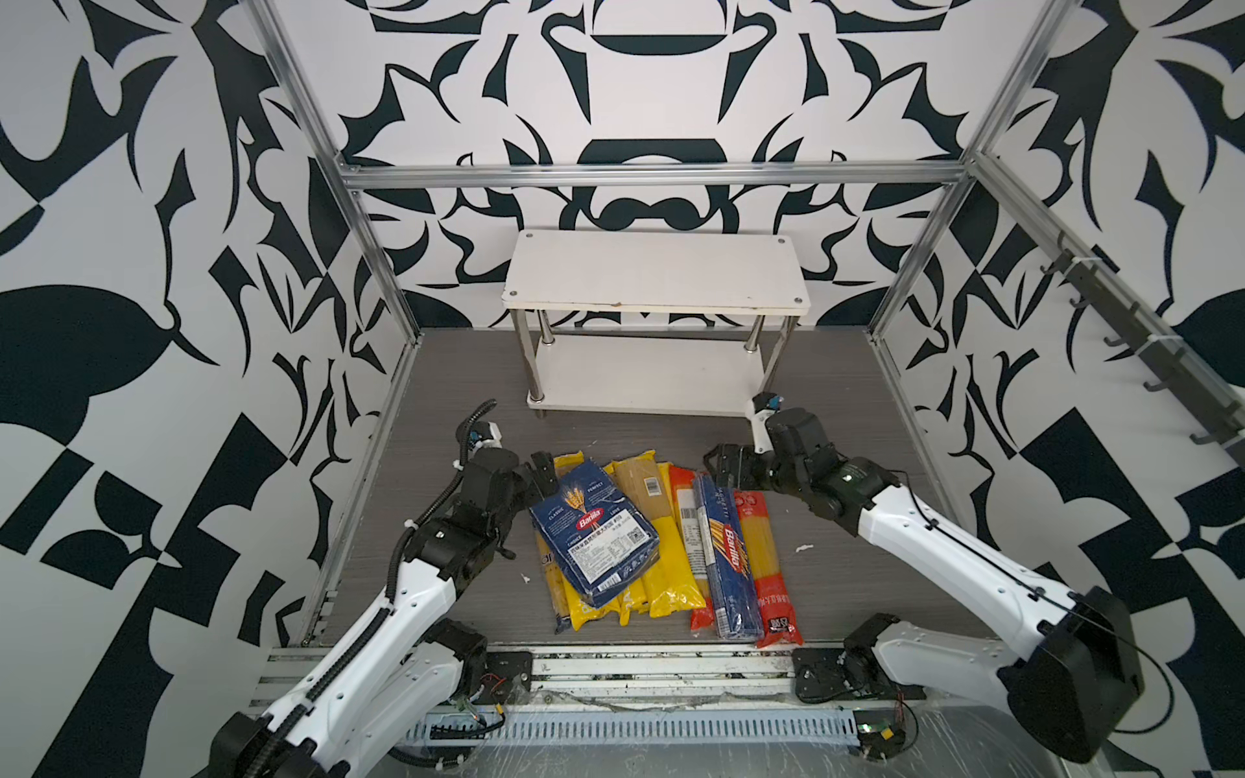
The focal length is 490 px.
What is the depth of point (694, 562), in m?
0.827
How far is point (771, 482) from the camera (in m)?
0.687
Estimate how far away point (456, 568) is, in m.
0.537
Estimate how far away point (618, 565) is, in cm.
74.3
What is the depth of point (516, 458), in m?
0.632
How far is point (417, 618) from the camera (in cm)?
49.4
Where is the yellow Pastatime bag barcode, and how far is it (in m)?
(674, 586), 0.778 m
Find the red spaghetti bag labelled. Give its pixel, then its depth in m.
(688, 485), 0.918 m
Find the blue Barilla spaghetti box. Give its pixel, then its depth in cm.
(731, 567), 80.4 cm
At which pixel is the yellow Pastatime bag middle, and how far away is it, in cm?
(637, 598), 79.0 cm
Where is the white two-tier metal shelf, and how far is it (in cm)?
(679, 323), 126.9 cm
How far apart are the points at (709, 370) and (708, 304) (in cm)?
31.7
